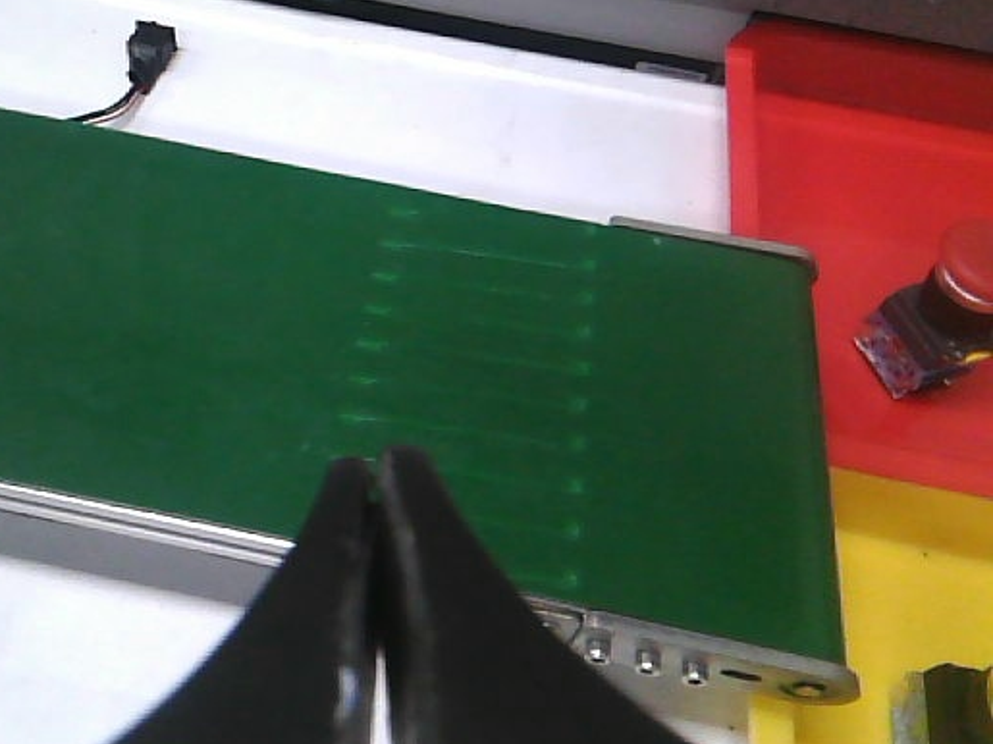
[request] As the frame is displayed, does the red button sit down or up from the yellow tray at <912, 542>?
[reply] up
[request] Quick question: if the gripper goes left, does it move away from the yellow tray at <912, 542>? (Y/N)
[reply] Y
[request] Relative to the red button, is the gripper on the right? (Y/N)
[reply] N
